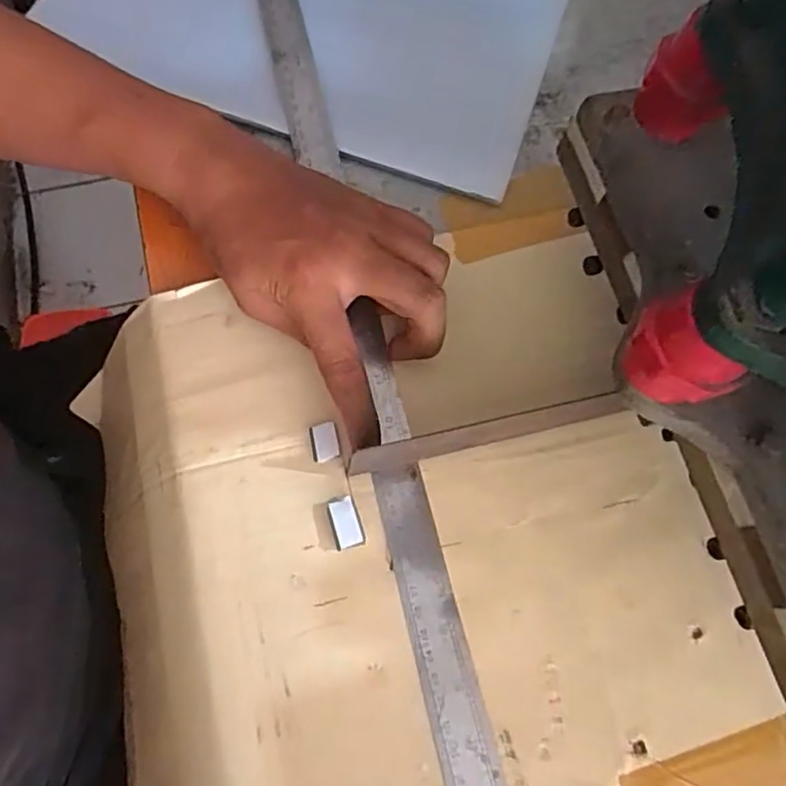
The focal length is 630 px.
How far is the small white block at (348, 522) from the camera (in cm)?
30.8
